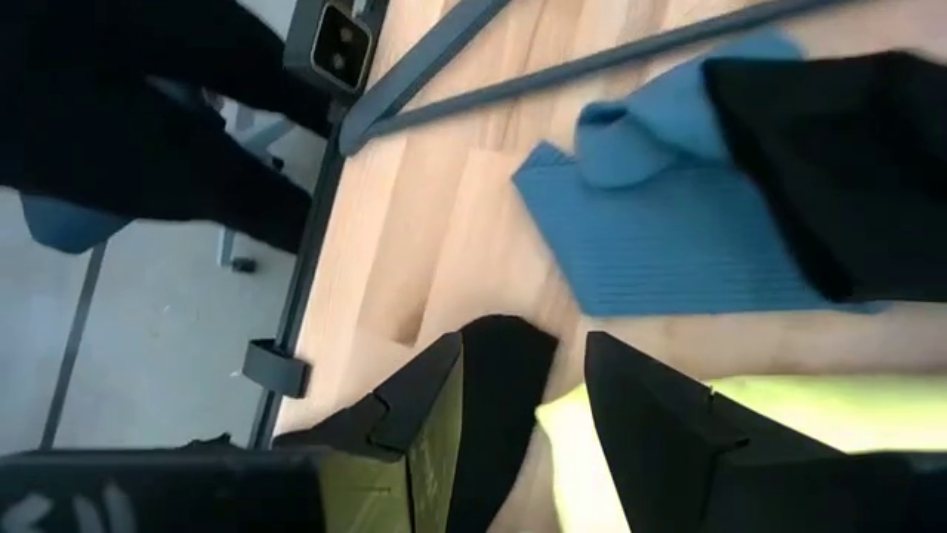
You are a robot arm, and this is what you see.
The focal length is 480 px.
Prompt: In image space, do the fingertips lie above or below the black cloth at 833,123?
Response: Below.

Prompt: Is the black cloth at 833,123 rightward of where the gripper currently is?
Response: Yes.

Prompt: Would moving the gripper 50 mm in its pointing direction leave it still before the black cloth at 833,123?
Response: Yes.

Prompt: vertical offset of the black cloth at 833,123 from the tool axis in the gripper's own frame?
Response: 44 mm up.

